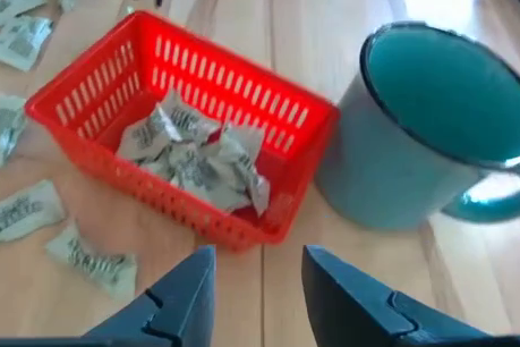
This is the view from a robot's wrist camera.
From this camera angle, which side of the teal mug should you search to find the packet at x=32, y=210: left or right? left
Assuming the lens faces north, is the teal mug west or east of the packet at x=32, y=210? east
